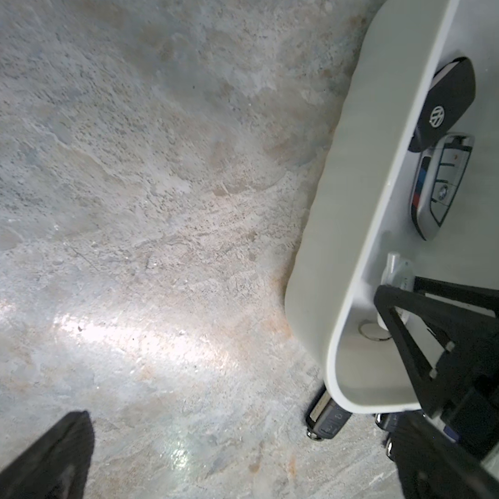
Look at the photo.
[request] If I push the silver BMW key at (439,184) from its left side, will it move away from the centre or toward the centre of the photo?
[reply] Away from the centre.
[request] Suppose the silver-white car key at (393,267) and a cup placed at the exact middle of the image trade positions. Which way does the silver-white car key at (393,267) travel, left or right?
[reply] Left.
[request] After exchanging the two side halves of this picture, would the left half contain the silver BMW key at (439,184)?
[reply] Yes.
[request] Which way should the camera turn, left or right, for the silver-white car key at (393,267) to still be visible after whatever is at the centre of the current view has left the frame?
[reply] Right.
